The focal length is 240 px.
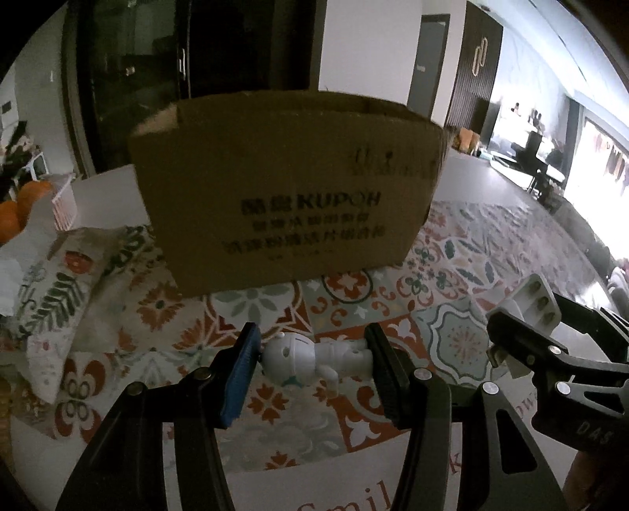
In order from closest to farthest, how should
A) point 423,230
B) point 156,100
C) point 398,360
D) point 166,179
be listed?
point 398,360 → point 166,179 → point 423,230 → point 156,100

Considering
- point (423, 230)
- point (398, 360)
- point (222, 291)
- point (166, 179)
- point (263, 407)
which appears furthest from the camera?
point (423, 230)

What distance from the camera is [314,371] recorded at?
9.6 centimetres

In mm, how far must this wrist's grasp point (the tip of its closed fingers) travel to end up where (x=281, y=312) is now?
79

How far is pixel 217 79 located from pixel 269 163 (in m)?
1.453

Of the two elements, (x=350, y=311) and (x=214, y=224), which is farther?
(x=350, y=311)

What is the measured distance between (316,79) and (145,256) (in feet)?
4.244

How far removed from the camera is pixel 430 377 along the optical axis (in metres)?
0.067

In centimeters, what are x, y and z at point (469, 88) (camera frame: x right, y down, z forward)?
(176.7, -201.1, 171.1)

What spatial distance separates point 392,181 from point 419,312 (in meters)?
0.125

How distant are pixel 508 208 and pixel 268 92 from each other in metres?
0.556

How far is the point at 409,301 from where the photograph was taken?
22.2 centimetres

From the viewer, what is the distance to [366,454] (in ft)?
0.419

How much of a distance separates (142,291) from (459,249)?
389mm

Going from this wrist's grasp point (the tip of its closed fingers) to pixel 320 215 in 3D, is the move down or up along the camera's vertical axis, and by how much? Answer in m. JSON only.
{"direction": "up", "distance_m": 0.073}

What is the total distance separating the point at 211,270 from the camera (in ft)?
0.605

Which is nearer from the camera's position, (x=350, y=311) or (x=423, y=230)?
(x=350, y=311)

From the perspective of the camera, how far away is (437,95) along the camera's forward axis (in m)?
2.006

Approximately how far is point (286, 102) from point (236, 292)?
0.681 ft

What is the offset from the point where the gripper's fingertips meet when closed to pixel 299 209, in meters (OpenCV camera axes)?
(-0.008, -0.075, 0.033)

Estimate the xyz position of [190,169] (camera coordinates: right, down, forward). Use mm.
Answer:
(-70, -57, 120)

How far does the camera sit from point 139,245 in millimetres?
247

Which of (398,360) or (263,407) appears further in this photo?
(263,407)

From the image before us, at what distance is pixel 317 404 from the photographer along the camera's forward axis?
0.505ft

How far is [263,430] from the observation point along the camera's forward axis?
13.7 cm

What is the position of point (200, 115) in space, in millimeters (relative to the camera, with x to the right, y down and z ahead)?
(-119, -162, 202)

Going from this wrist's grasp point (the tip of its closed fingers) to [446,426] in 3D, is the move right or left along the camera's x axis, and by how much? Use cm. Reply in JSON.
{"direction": "right", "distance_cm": 3.5}
